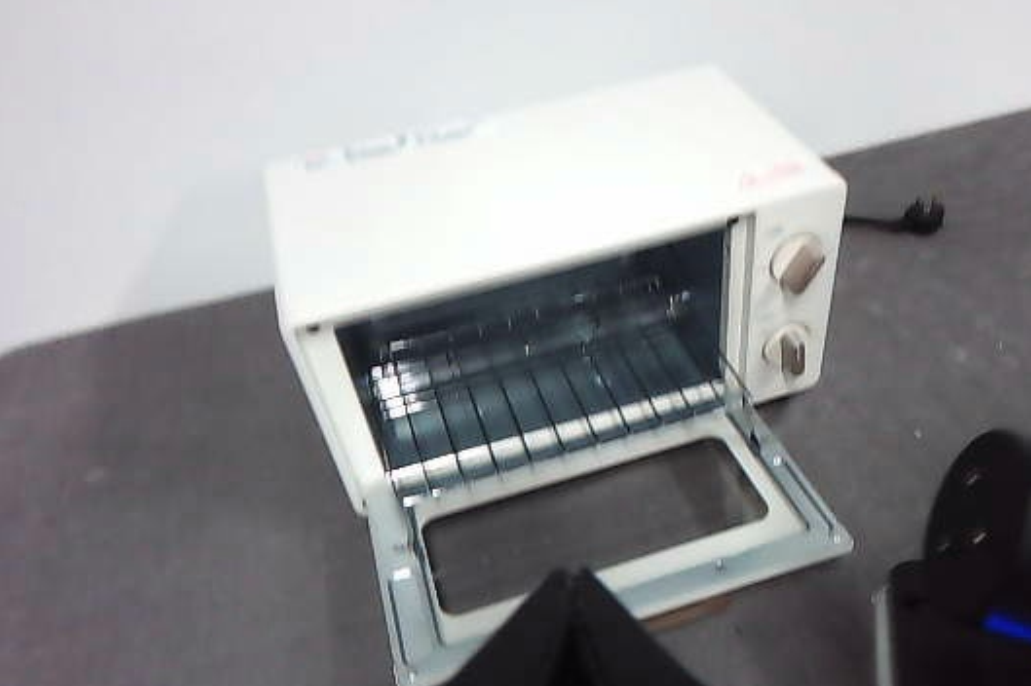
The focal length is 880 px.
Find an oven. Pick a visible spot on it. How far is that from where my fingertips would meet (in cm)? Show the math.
Where the fingertips would meet: pixel (570, 598), depth ≈ 13.3 cm
Oven: pixel (558, 164), depth ≈ 60.8 cm
Ahead = object depth − fingertip depth = 60.8 − 13.3 = 47.5 cm
Right of the fingertips ≈ -0.9 cm
Down from the fingertips ≈ -20.2 cm
Total distance = √(ahead² + right² + down²) = √(47.5² + (-0.9)² + (-20.2)²) = 51.6 cm
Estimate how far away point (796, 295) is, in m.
0.608
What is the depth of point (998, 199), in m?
0.882
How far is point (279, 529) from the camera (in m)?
0.665
